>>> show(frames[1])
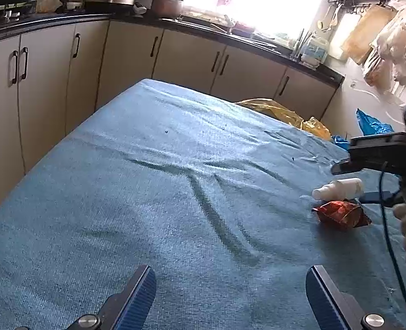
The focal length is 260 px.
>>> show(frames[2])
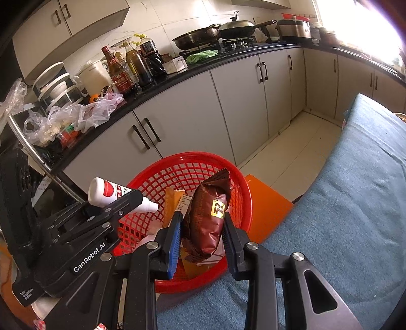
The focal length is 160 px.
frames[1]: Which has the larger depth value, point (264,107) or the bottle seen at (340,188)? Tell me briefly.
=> Point (264,107) is further.
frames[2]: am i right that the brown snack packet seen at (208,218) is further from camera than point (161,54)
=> No
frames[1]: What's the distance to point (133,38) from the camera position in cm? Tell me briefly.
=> 134.2cm, roughly.
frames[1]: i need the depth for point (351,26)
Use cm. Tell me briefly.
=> About 127.0cm from the camera.
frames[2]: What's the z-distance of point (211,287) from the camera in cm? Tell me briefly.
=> 11.7cm from the camera.
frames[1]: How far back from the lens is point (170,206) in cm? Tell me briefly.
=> 21.7cm or so.
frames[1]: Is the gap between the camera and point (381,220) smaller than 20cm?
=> No
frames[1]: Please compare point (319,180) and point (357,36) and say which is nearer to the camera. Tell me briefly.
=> Closer: point (319,180)
